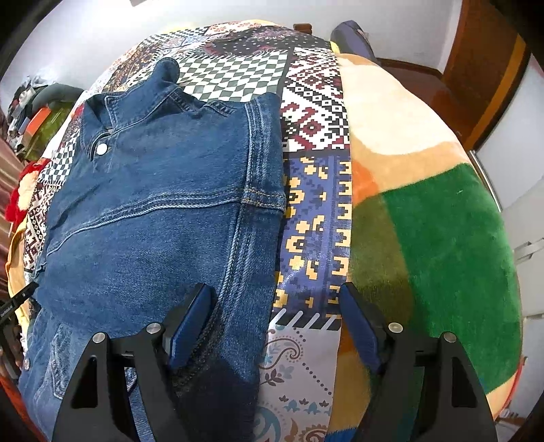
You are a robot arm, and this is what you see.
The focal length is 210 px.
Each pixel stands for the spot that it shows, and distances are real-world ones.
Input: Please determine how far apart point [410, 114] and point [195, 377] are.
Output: That's roughly 11 in.
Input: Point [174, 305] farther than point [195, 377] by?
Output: Point [174, 305] is farther by 1 in.
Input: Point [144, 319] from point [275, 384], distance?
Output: Just about 3 in.
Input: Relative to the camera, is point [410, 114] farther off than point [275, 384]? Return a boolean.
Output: True
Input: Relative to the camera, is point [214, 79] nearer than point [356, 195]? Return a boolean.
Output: False
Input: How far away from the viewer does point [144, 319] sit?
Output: The depth is 4 in.
